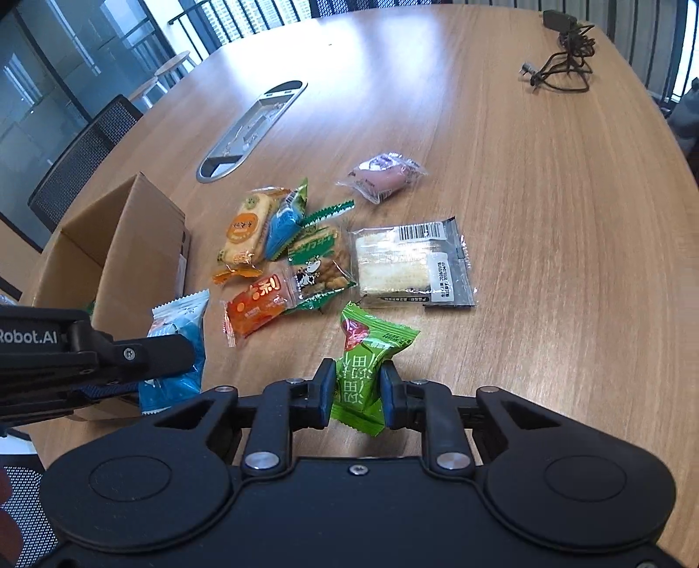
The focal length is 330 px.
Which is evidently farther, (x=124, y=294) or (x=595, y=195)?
(x=595, y=195)

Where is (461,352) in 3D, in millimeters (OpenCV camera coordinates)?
(66, 40, 199)

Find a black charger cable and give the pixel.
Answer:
[559, 70]

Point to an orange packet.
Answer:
(257, 304)

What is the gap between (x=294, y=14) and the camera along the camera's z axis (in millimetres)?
1342

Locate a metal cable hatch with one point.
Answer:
(251, 129)

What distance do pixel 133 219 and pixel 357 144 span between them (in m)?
0.24

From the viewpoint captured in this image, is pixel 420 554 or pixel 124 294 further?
pixel 124 294

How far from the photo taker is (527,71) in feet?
1.02

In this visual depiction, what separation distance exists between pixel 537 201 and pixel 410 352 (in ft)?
0.54

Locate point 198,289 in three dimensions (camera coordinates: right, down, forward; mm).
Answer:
(-152, 0, 284)

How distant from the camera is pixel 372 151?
314 millimetres

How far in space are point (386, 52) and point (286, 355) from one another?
50.8 cm

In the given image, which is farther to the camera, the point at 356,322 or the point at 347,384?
the point at 356,322

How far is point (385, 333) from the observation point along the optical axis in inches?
5.79

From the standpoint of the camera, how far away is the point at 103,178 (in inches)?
21.86

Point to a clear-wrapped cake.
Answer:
(410, 264)

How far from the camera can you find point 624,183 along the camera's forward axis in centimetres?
22.2

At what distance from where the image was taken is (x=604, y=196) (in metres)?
0.22

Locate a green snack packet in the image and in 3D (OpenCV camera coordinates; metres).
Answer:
(367, 358), at (0.004, 0.029, 0.137)

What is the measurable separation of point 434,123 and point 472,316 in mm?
226

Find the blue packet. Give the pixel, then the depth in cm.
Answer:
(177, 393), 12.9 cm

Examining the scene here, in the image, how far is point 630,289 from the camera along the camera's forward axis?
181mm
